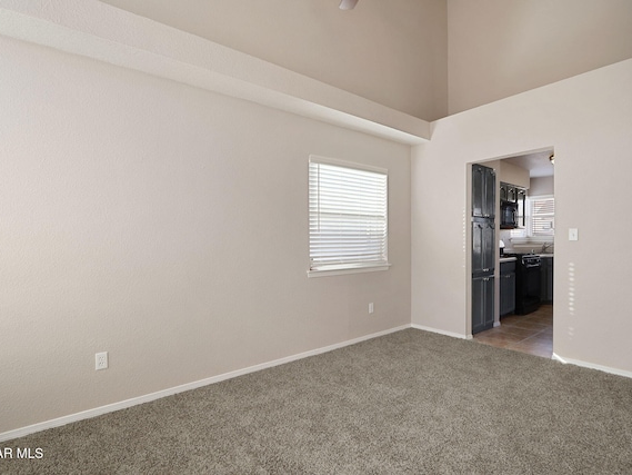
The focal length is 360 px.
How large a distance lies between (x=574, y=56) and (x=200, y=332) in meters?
4.78

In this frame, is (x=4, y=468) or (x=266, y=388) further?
(x=266, y=388)

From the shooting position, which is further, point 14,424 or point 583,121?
point 583,121

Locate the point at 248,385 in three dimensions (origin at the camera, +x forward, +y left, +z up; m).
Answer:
(3.03, 0.57, -1.25)

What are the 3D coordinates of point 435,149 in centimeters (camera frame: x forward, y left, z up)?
(458, -155, 113)

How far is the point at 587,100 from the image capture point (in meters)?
3.29

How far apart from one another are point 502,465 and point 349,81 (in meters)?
3.70

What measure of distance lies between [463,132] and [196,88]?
3.07 meters

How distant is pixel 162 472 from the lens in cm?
191

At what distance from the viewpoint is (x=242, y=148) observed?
327cm

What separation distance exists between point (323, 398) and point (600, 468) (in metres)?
1.69

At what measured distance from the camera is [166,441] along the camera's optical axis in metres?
2.21

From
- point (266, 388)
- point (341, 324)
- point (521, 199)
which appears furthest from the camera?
point (521, 199)

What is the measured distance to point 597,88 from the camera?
3232 millimetres

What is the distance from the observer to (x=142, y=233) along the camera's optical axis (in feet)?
9.01

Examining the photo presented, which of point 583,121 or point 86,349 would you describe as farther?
point 583,121

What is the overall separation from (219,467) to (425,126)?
423 cm

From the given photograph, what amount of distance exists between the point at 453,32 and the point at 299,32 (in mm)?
2752

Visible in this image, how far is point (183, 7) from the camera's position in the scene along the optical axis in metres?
2.83

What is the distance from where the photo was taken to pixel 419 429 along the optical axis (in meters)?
2.27

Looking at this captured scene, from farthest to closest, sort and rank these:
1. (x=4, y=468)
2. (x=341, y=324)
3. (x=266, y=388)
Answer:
1. (x=341, y=324)
2. (x=266, y=388)
3. (x=4, y=468)

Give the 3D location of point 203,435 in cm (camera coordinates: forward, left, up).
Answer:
(226, 71, -125)

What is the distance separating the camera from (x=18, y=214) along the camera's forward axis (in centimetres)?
229
